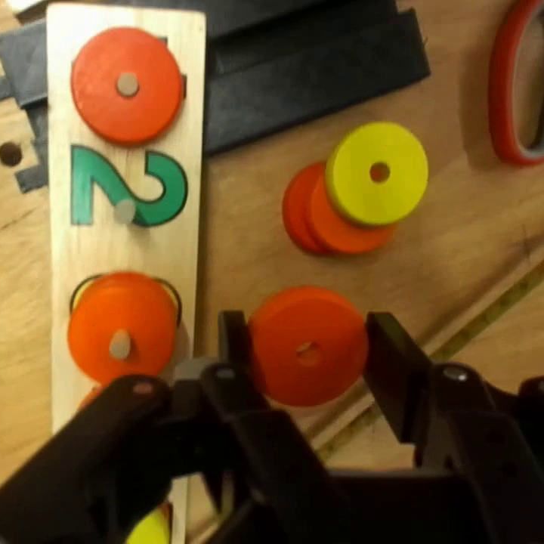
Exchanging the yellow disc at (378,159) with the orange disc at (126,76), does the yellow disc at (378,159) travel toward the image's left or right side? left
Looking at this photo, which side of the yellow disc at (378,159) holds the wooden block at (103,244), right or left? left
